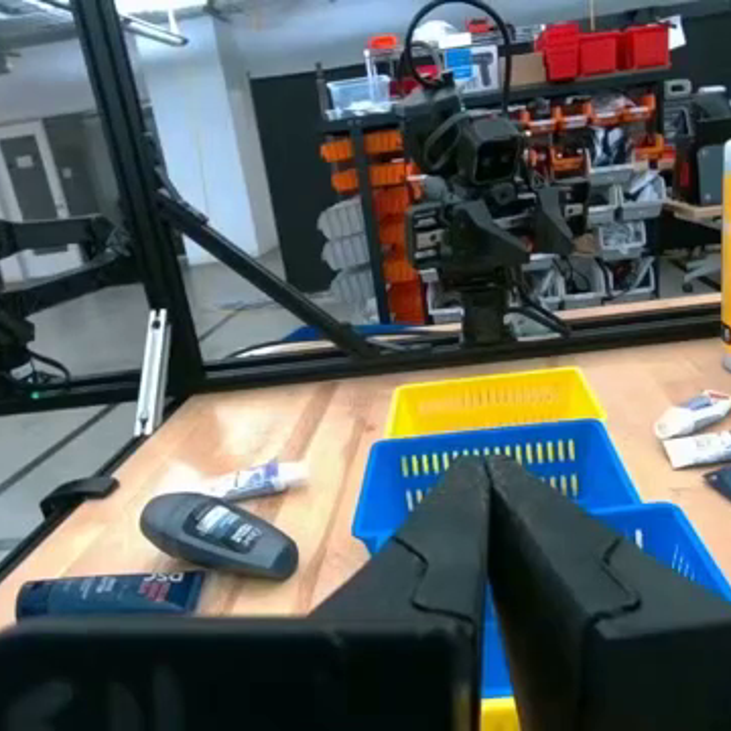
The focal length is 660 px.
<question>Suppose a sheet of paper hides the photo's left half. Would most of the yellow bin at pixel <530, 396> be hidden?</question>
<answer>No.</answer>
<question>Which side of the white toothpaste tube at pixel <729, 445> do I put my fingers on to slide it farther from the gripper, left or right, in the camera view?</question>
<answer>Left.</answer>
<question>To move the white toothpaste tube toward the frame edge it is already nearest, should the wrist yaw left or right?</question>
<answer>Left.</answer>
